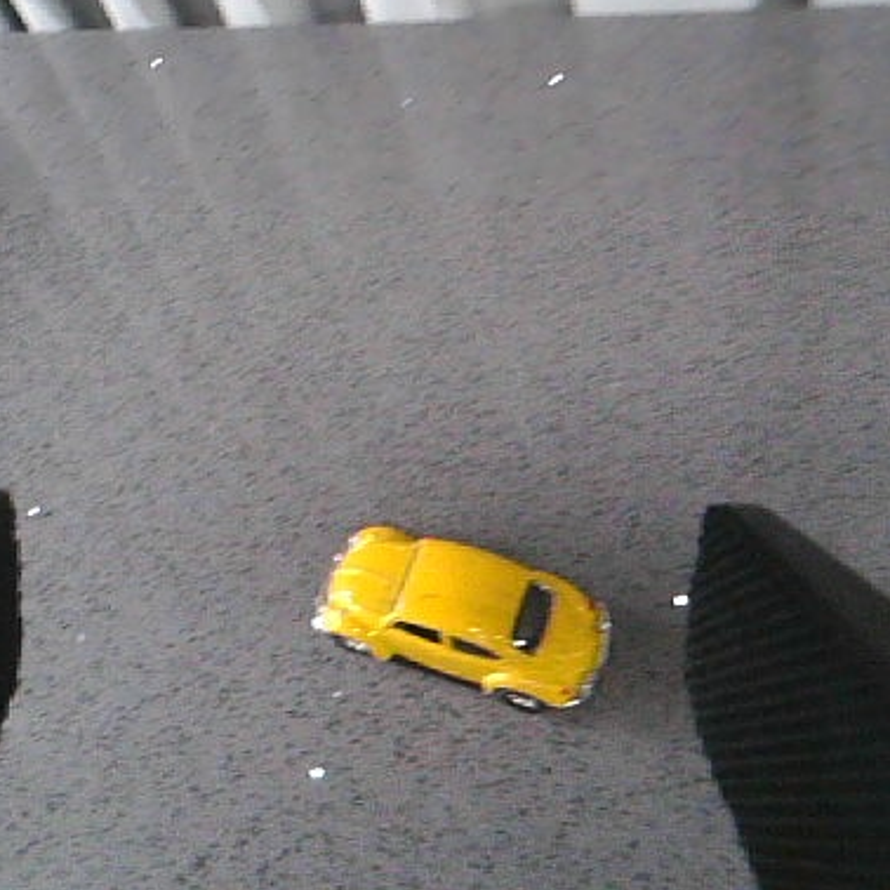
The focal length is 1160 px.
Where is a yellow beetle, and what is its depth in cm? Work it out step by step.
Pixel: (465, 610)
Opposite edges: (333, 570), (602, 664)
Size in the image = √((602 − 333)² + (664 − 570)²) = 285 px
Physical size ≈ 10.8 cm
Depth = focal length × physical size / size in the image = 1160 × 10.8 / 285 = 44.0 cm
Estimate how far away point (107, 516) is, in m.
0.53
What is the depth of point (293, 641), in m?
0.47
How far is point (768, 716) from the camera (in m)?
0.10
